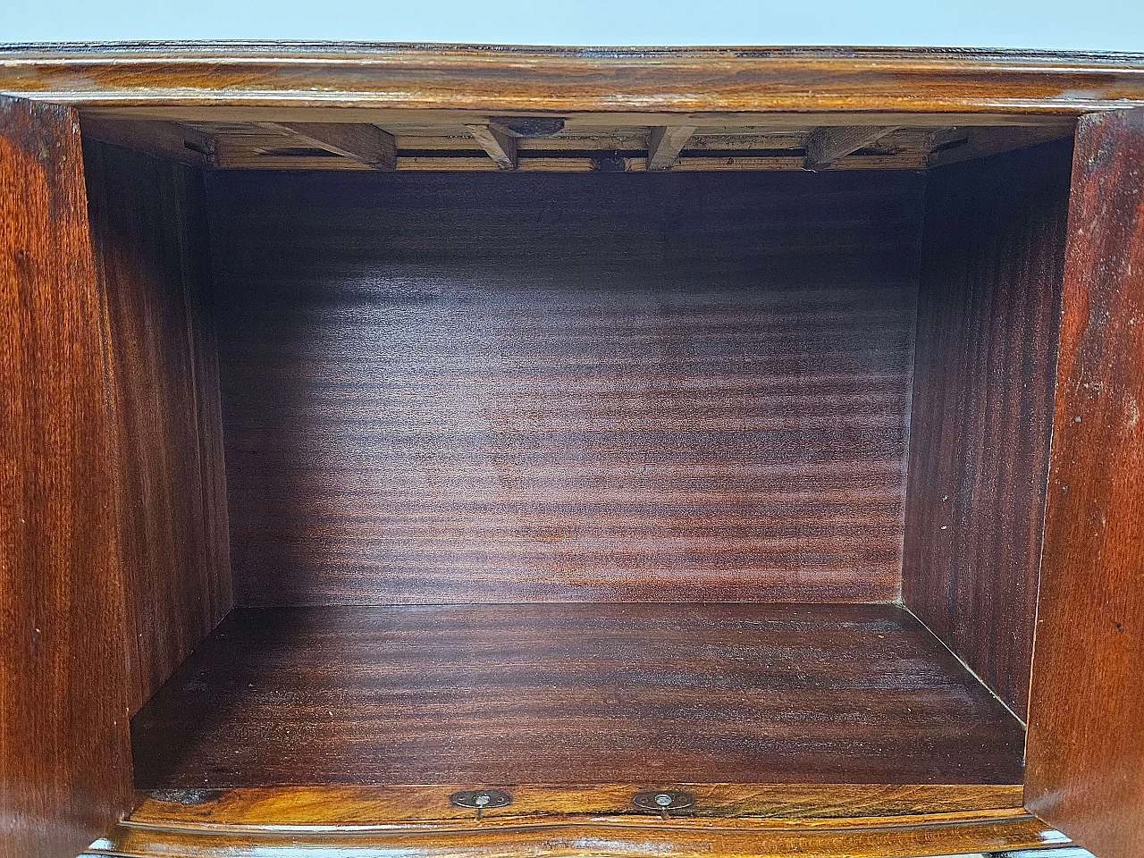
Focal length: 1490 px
Is it the curved wooden edge at x=556, y=804 or the cabinet interior that's closer to the camera?
the curved wooden edge
Can you tell me which is farther away, pixel x=400, y=712 or pixel x=44, y=335?
pixel x=400, y=712
i need the depth for pixel x=1055, y=719
39.1 inches
How far from the cabinet interior at x=579, y=469 is the curved wooden edge at x=556, y=804?
17.3 inches
What's the depth to pixel x=869, y=452?
55.1 inches
How much is the distance from pixel x=1055, y=719 to pixel x=869, y=452?
17.5 inches
